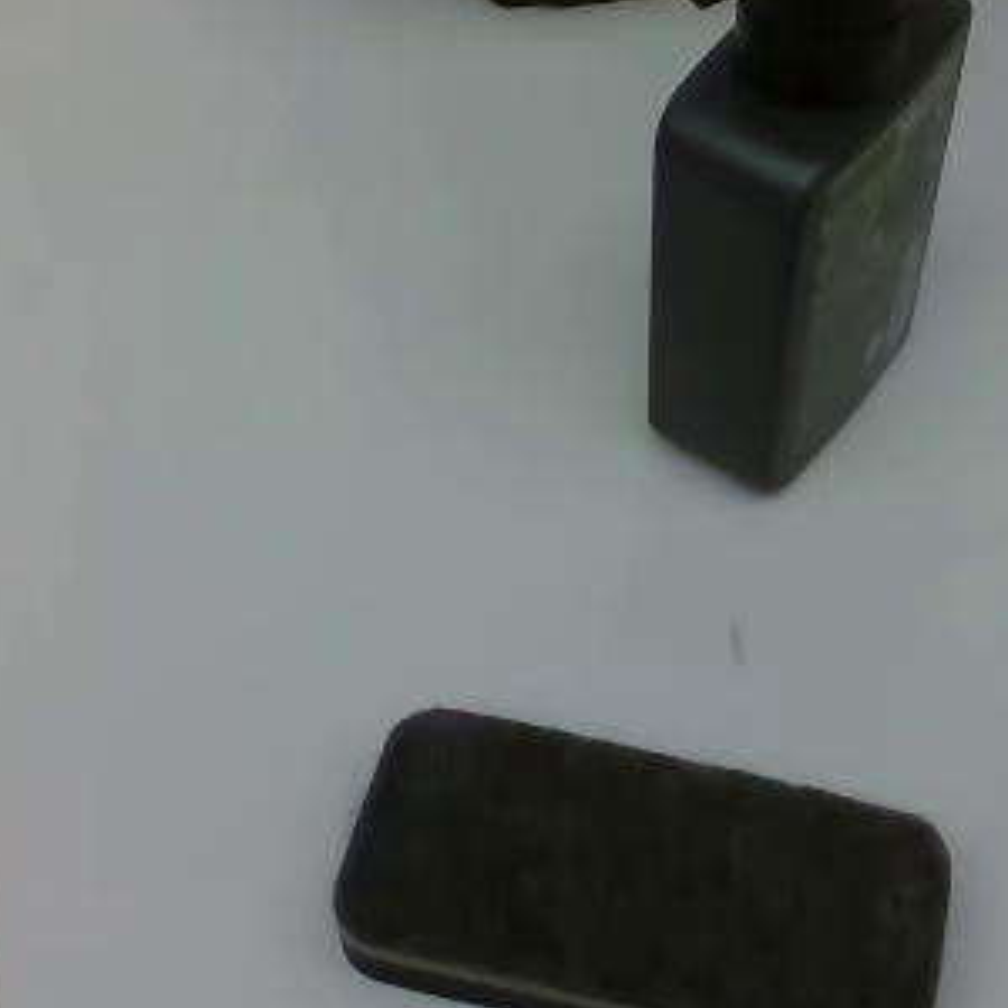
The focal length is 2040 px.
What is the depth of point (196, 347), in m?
0.477
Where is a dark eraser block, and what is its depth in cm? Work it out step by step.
Position in the image: (619, 892)
Edge pixels: (359, 826), (939, 969)
Apparent size = √((939 − 359)² + (969 − 826)²) = 597 px
True size ≈ 11.0 cm
Depth = focal length × true size / apparent size = 2040 × 11.0 / 597 = 37.6 cm
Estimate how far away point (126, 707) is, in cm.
41.7
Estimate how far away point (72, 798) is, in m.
0.404
